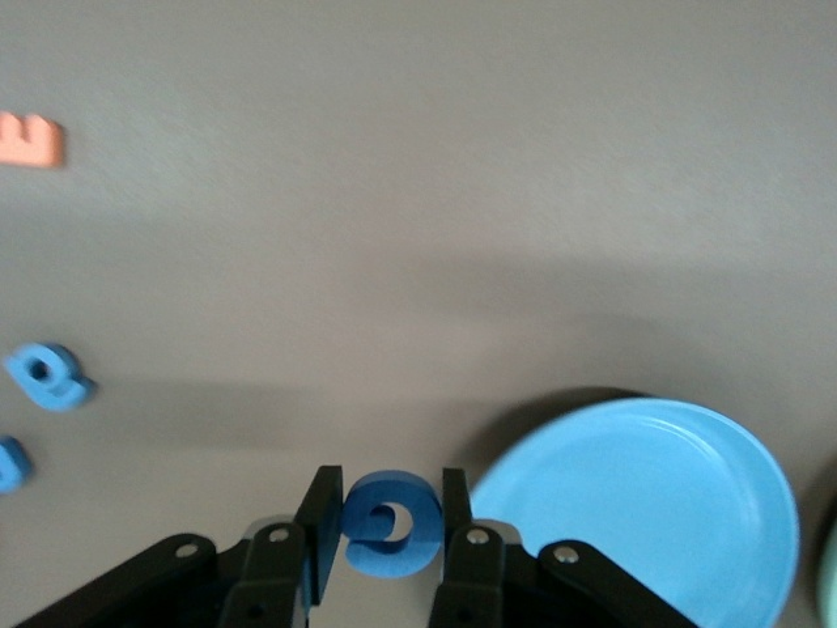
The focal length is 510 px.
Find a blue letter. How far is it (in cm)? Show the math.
Location: (390, 525)
Edges: (392, 470), (392, 577)
Size in the image = 577 - 470 = 107 px
Real size ≈ 3.2 cm
Depth = focal length * real size / size in the image = 510 * 3.2 / 107 = 15.3 cm
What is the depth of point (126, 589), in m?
0.096
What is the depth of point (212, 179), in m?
0.235
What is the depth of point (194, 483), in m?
0.262
